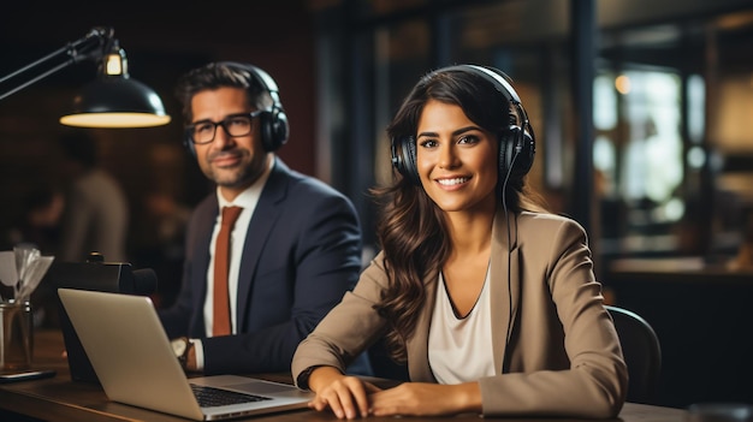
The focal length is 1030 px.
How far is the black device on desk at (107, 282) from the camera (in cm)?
228.2
